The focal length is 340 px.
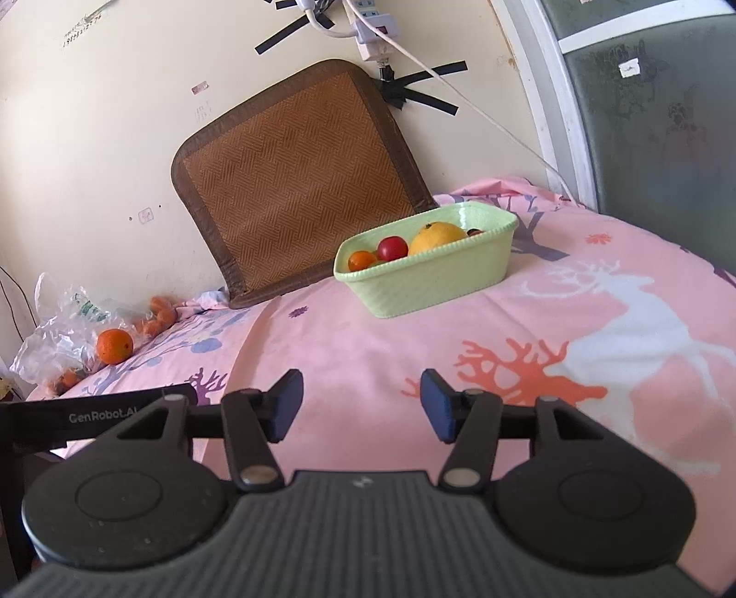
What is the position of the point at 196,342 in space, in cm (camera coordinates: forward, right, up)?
(43.1, -22.2, -6.5)

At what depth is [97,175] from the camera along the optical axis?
0.52 m

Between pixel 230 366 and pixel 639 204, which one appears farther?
pixel 639 204

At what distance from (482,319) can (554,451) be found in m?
0.20

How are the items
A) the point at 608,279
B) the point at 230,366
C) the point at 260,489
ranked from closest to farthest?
the point at 260,489, the point at 608,279, the point at 230,366

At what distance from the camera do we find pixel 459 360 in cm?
21.7

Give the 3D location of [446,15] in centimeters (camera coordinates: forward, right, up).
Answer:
(44.4, 15.5, 49.6)

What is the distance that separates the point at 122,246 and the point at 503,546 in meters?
0.75

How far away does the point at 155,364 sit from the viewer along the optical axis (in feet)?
1.33

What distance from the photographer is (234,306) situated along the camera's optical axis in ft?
1.76

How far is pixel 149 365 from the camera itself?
40.8 centimetres

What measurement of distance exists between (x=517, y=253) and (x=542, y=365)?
17.8 centimetres

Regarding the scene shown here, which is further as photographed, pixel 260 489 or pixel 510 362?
pixel 510 362

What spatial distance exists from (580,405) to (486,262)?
0.512ft

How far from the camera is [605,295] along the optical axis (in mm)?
210

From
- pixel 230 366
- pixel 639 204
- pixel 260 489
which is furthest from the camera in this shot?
pixel 639 204

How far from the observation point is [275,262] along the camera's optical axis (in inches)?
22.86

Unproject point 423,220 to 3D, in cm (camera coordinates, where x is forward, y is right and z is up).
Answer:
(41.7, 8.1, 9.3)

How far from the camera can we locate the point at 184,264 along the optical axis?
0.60m

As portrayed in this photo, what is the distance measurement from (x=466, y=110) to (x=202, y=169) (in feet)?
1.53

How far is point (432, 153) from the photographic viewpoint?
54.1 centimetres

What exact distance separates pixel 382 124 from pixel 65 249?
726 millimetres

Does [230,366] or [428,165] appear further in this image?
[428,165]
